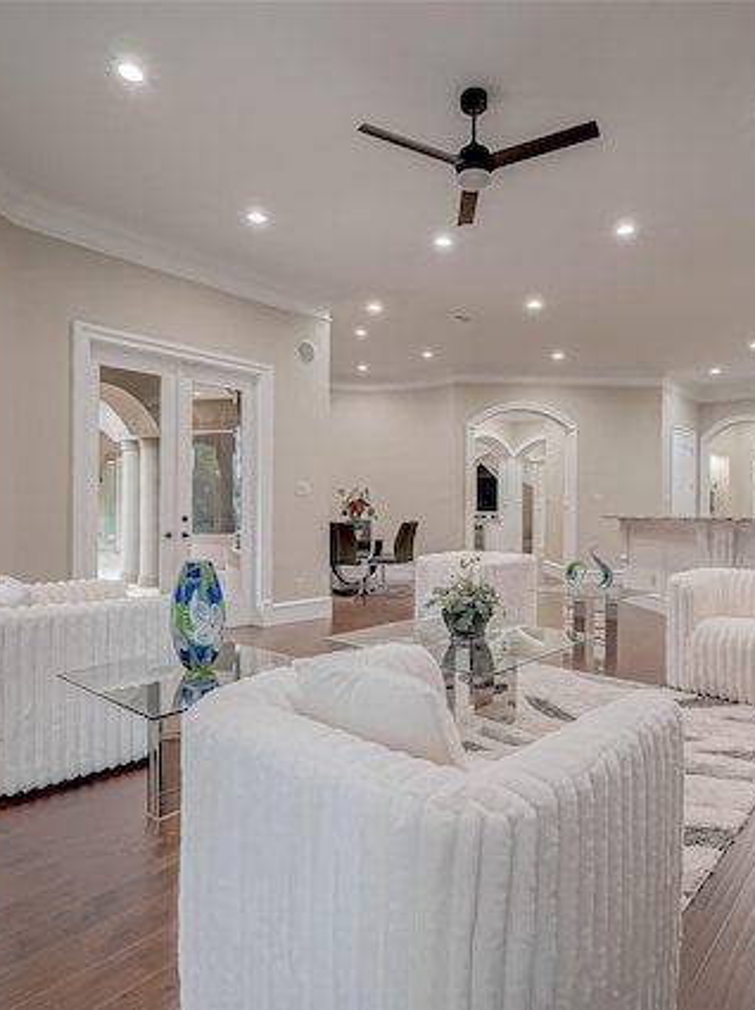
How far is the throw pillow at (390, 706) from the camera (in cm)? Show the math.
Edges: (293, 671), (453, 718)
Real size ≈ 33.2 cm
Size in pixels = √((453 - 293)² + (718 - 671)²) = 167 px
Focal length ≈ 630 px
Distance = focal length × real size / size in pixels = 630 × 33.2 / 167 = 125.2 cm
